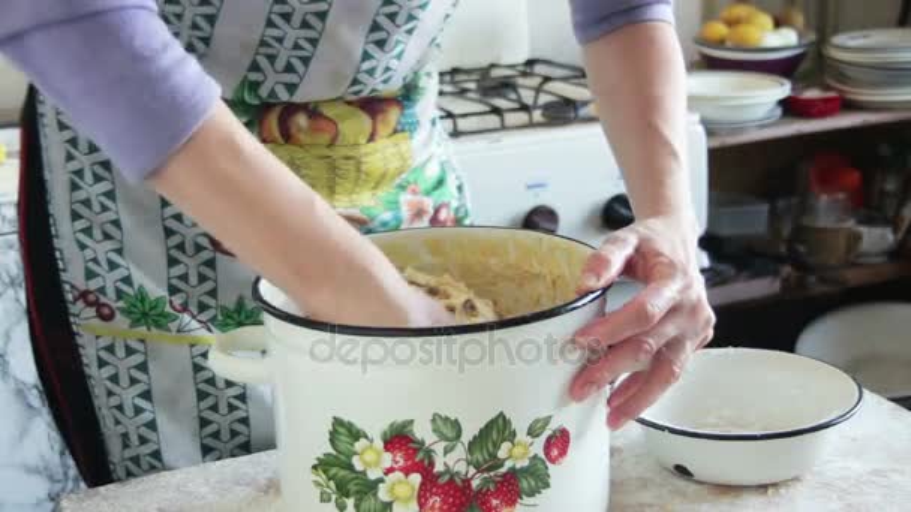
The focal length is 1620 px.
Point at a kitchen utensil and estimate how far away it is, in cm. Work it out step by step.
Position in the image: (749, 415)
Edges: (645, 433), (860, 394)
Size in the image = sqrt((860 - 645)^2 + (433 - 394)^2) = 219 px
Actual size: about 17.9 cm
Depth = focal length * actual size / size in the image = 1620 * 17.9 / 219 = 132.4 cm
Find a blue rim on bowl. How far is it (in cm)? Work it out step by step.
Position in the image: (430, 331)
Edges: (268, 313), (607, 289)
Size in the image = sqrt((607 - 268)^2 + (313 - 289)^2) = 340 px
Actual size: about 22.8 cm
Depth = focal length * actual size / size in the image = 1620 * 22.8 / 340 = 108.6 cm
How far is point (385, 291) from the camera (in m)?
1.12
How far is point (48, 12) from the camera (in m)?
1.06
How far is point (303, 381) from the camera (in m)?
1.09
